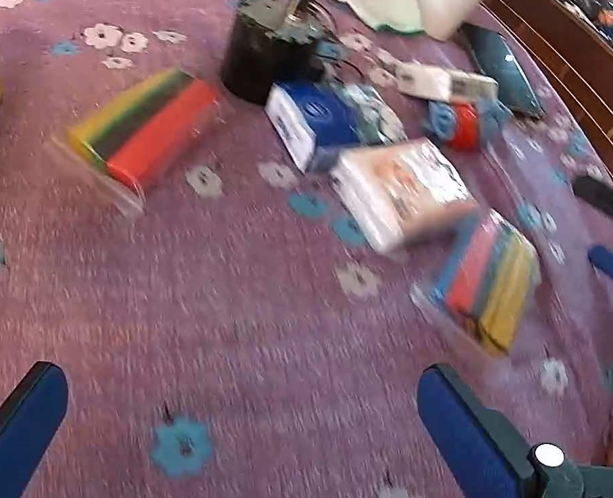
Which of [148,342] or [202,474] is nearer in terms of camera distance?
[202,474]

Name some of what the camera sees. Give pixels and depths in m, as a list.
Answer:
- white tissue pack [401,189]: 0.211 m
- blue-and-white pack [313,121]: 0.221 m
- striped sponge pack [144,135]: 0.188 m
- black canister [266,54]: 0.225 m

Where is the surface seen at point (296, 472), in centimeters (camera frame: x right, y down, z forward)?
(-0.1, 8.4, 14.1)

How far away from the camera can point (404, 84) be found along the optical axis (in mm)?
305

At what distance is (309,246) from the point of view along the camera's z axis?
0.662ft

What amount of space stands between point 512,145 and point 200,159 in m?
0.28

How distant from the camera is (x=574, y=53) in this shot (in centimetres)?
78.7

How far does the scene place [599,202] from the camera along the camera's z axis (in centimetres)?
21.2

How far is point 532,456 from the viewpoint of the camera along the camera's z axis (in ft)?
0.23

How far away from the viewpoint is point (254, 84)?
24.3 cm

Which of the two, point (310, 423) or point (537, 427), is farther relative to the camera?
point (537, 427)

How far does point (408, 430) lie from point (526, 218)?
0.645 feet

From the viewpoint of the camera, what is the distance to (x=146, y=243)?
0.17 metres

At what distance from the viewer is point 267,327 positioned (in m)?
0.17

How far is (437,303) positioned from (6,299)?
19.7 cm

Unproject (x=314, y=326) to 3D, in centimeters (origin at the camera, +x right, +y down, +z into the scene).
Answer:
(0.4, 3.4, 17.8)

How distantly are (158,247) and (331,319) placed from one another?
83 mm

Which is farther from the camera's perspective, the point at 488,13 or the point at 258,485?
the point at 488,13
